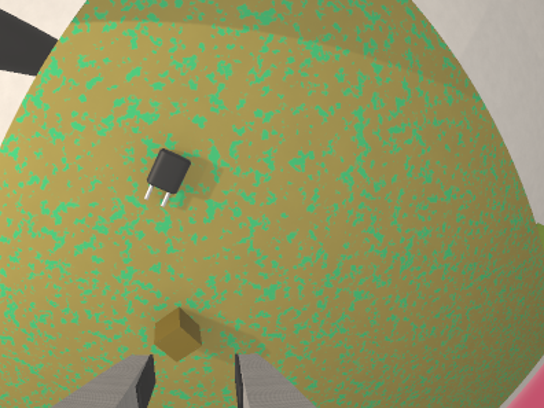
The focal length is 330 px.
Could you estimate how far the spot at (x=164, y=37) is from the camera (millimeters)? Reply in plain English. About 284 millimeters.
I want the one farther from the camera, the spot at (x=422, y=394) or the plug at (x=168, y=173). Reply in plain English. The spot at (x=422, y=394) is more distant.
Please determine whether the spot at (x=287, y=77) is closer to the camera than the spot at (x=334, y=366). yes
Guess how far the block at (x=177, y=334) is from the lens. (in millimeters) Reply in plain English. About 336 millimeters from the camera.
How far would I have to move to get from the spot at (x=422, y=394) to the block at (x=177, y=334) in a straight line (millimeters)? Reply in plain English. About 609 millimeters, straight-line.
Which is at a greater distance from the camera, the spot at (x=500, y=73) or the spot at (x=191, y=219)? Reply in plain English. I'd go with the spot at (x=500, y=73).
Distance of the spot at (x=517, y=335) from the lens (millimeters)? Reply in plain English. Maybe 687 millimeters.
